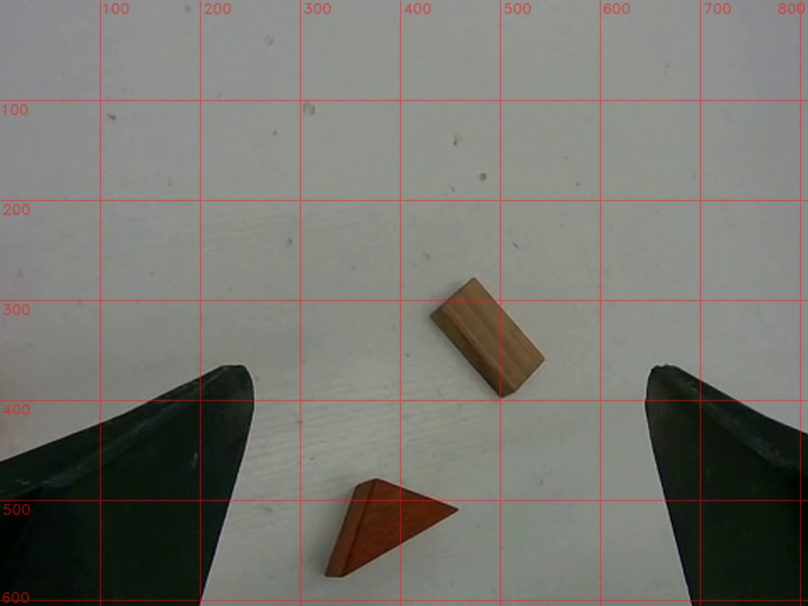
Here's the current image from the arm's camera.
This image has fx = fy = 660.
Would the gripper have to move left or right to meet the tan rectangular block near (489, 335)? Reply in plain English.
To bring the tool in line with the tan rectangular block near (489, 335), nudge it right.
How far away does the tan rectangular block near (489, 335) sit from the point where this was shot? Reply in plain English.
Relative to the camera, the tan rectangular block near (489, 335) sits at a depth of 35.1 cm.
